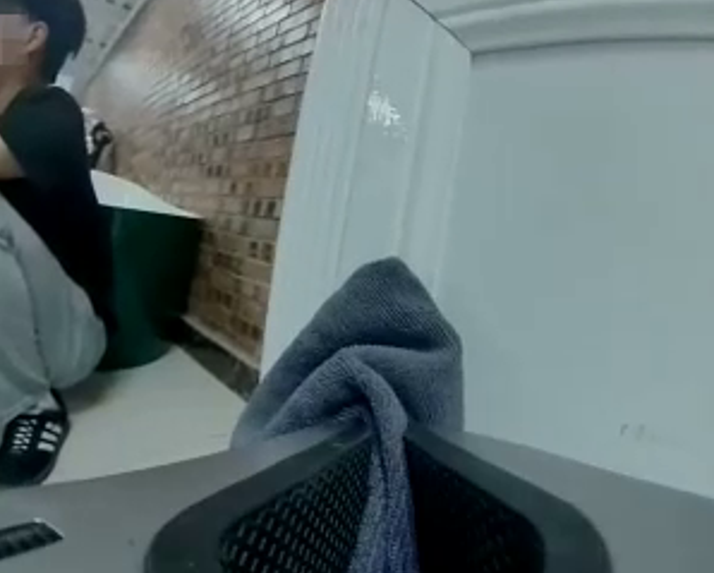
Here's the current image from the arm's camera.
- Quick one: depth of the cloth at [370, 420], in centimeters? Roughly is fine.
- Estimated at 11 cm.
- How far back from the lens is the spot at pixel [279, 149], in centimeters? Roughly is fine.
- I'd estimate 104 cm.
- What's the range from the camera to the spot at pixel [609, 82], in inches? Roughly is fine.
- 4 in or so.
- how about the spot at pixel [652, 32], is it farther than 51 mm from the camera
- Yes
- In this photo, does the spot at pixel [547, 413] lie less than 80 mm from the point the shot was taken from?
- No
